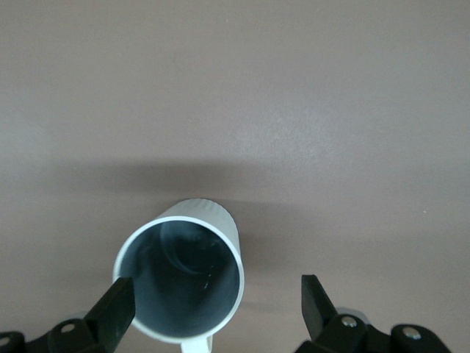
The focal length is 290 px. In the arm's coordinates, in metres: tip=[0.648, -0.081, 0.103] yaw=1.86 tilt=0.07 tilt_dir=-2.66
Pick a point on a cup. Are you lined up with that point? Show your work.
Cup: pixel (181, 260)
Where the gripper would land: (225, 239)
Gap right in the image ≈ -0.039 m
Gap up in the image ≈ -0.020 m
Image right, in the arm's axes = (cos(yaw), sin(yaw)) = (cos(1.86), sin(1.86)) = (-0.285, 0.958)
Image up, in the arm's axes = (-sin(yaw), cos(yaw)) = (-0.958, -0.285)
Move = gap right × image right + gap up × image up = -0.039 × (-0.285, 0.958) + (-0.020) × (-0.958, -0.285) = (0.030, -0.032) m
New position = tip + move = (0.648, -0.081) + (0.030, -0.032) = (0.678, -0.113) m
Length of the move = √(0.030² + (-0.032)²) = 0.044 m
Lined up (within 0.02 m)? 0.044 ≥ 0.02, so no
